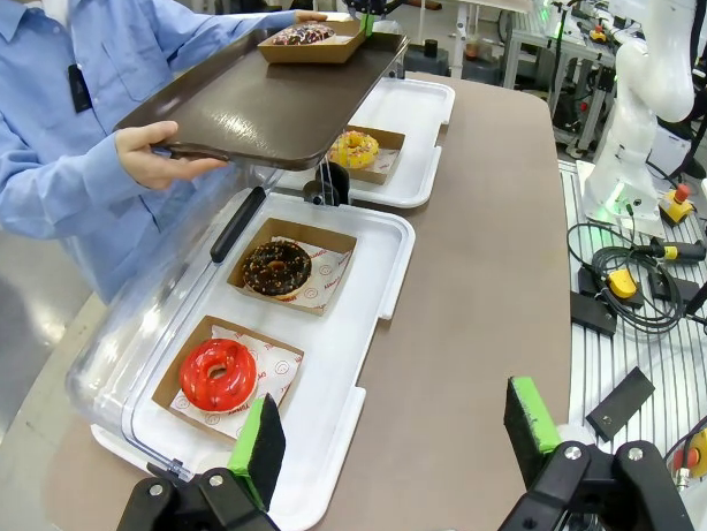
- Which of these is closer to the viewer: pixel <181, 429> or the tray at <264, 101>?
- The closer one is pixel <181, 429>.
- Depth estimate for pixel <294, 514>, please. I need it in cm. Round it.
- Maybe 36 centimeters.
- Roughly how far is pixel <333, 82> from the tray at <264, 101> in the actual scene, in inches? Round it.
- Straight line: 4 inches.
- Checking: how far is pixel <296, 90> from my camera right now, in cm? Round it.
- Roughly 51 centimeters from the viewpoint.
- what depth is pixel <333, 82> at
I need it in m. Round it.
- Approximately 0.52 meters.
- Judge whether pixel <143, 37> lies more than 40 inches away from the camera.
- no
